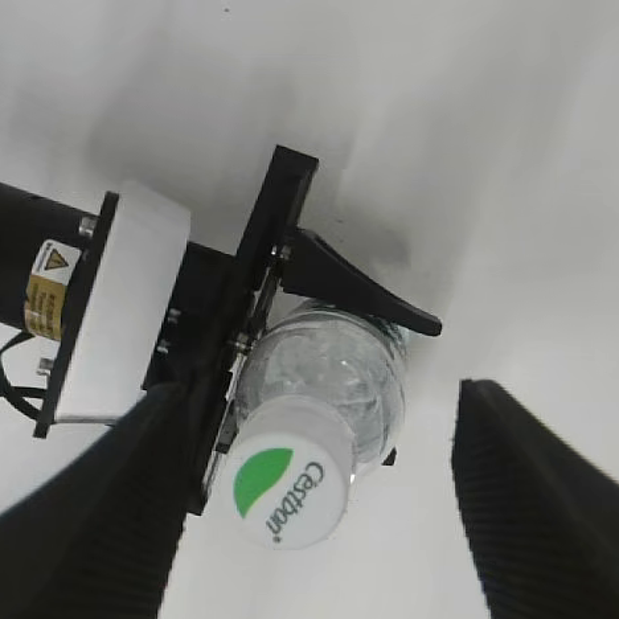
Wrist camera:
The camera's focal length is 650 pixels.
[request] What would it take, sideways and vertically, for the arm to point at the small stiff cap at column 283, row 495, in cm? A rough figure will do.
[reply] 1cm left, then 3cm down
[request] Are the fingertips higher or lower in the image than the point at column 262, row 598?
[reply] higher
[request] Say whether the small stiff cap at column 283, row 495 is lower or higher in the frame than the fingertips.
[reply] lower
